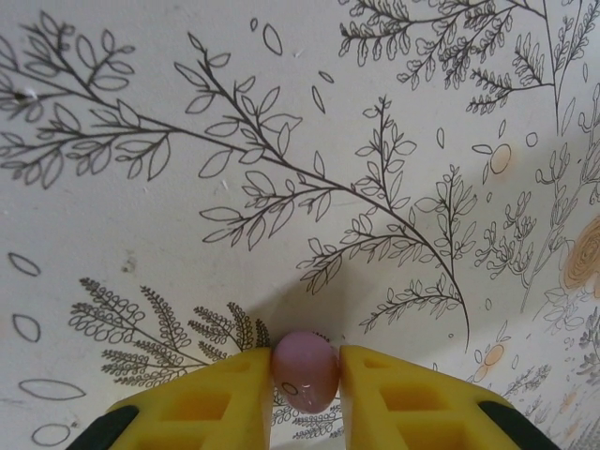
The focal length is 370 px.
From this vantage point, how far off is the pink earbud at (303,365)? 85 millimeters
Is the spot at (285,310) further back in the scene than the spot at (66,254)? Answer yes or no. yes
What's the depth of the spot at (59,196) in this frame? 57 millimeters
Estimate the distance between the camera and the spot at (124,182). 61 millimeters
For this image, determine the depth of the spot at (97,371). 72 millimeters
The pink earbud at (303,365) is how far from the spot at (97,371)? 43 millimeters
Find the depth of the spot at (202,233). 71 millimeters
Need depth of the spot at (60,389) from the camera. 69 millimeters
